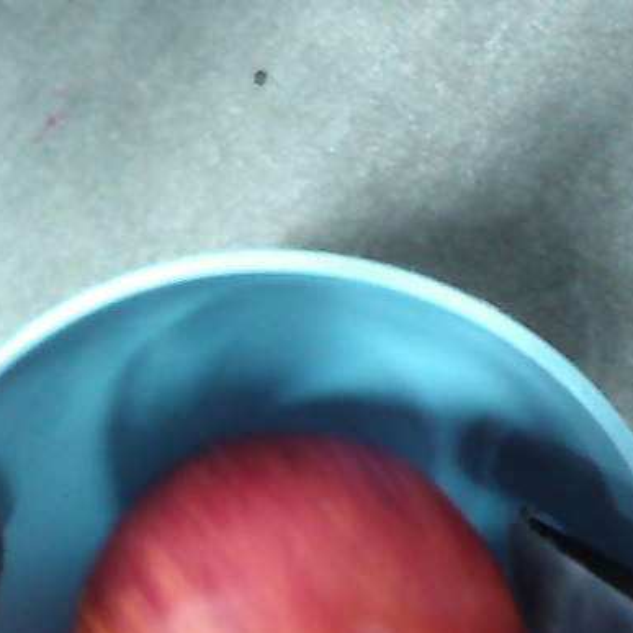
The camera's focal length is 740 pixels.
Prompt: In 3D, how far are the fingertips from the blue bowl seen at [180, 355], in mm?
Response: Around 36 mm.

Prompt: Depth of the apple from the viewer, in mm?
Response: Around 91 mm.

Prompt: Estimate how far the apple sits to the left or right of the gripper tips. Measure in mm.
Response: 4 mm to the right.

